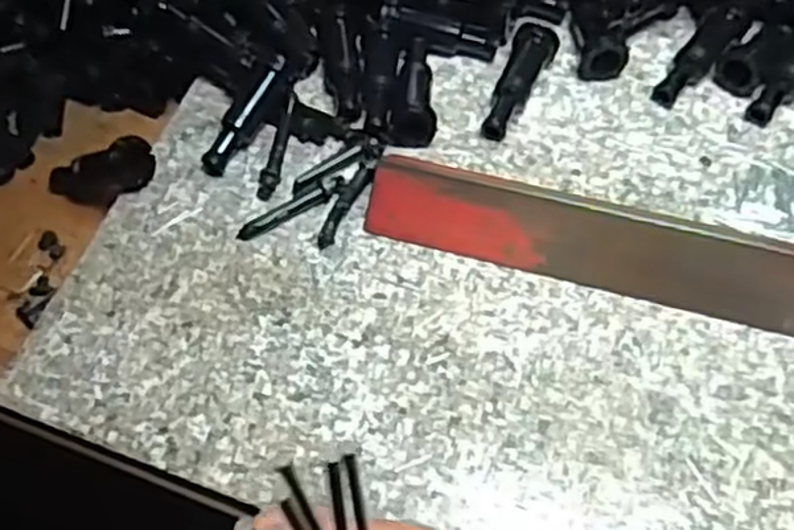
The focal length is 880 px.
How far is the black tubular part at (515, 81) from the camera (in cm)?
45.8
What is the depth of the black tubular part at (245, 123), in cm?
45.2
